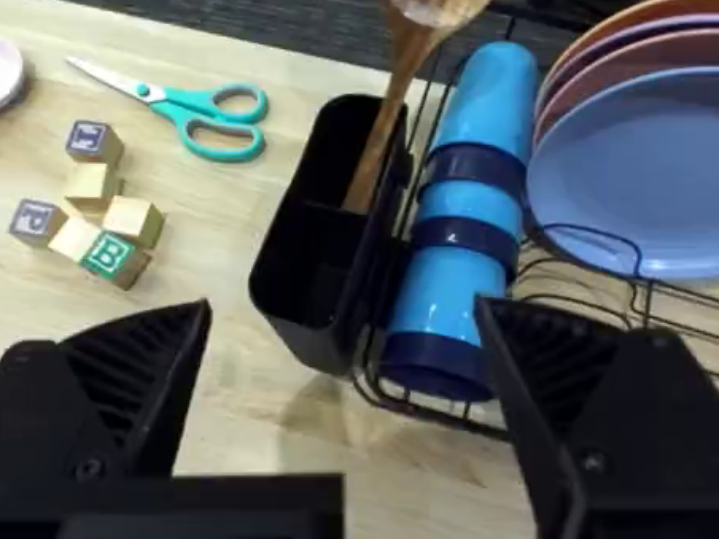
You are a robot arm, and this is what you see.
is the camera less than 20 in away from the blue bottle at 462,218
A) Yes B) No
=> A
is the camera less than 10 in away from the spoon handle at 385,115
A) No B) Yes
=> A
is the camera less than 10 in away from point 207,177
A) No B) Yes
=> A
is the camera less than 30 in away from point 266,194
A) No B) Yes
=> B
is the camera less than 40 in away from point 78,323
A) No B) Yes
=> B
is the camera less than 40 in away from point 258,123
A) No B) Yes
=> B
